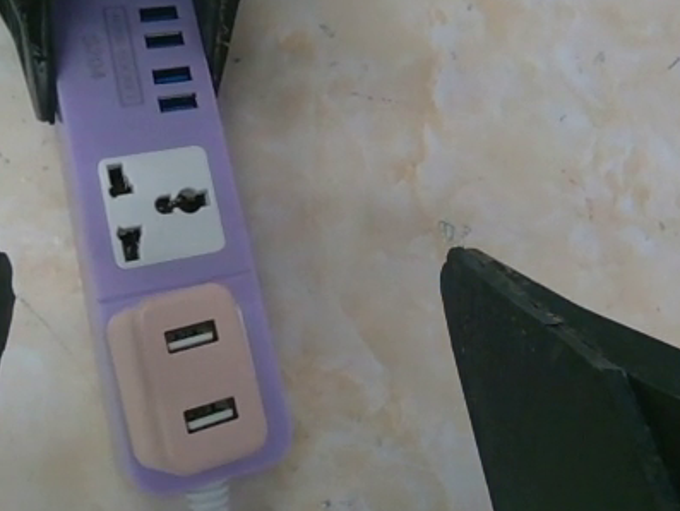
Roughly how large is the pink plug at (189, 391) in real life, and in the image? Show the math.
Actual size ≈ 4.8 cm
Edges: (167, 294), (207, 469)
Apparent size = sqrt((207 - 167)^2 + (469 - 294)^2) = 180 px
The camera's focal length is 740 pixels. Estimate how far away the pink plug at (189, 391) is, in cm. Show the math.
Distance = focal length * actual size / apparent size = 740 * 4.8 / 180 = 19.7 cm
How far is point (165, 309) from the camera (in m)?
0.21
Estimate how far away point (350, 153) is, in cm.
27.0
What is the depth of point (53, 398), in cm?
24.0
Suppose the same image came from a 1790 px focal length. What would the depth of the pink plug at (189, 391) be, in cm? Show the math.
Distance = focal length * actual size / apparent size = 1790 * 4.8 / 180 = 47.7 cm
